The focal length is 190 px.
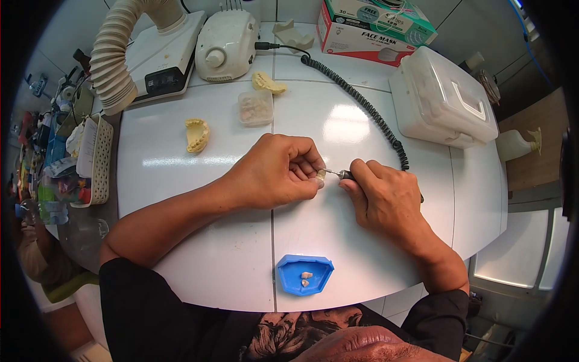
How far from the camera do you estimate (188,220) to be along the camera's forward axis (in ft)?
0.623

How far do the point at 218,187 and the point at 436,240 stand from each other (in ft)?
1.072

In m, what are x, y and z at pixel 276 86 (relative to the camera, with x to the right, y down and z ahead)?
(-0.024, -0.145, 0.278)

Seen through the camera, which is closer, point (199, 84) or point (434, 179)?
point (199, 84)

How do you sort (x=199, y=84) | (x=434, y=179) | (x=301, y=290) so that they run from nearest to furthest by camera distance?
(x=301, y=290), (x=199, y=84), (x=434, y=179)

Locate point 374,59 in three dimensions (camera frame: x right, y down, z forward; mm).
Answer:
(180, -251, 314)

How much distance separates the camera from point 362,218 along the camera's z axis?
238 millimetres

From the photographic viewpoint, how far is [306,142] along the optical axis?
23.0 cm

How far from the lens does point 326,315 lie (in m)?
0.290

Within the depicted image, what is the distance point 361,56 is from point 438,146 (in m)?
0.263

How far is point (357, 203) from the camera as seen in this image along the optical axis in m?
0.241

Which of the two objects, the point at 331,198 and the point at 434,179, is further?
the point at 434,179

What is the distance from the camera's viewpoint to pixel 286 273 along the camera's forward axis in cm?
25.3

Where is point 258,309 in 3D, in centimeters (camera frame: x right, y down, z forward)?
(-5.5, 22.2, 24.5)

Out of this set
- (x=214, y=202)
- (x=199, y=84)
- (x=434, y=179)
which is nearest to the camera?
(x=214, y=202)

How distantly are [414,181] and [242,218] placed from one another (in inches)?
10.13

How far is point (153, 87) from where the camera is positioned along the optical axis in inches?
9.01

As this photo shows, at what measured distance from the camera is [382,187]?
0.211 m

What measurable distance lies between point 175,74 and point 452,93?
446 millimetres

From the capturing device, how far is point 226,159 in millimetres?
271

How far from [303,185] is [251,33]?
0.893 feet

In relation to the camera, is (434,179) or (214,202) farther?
(434,179)

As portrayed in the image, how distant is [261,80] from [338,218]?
25.4 centimetres
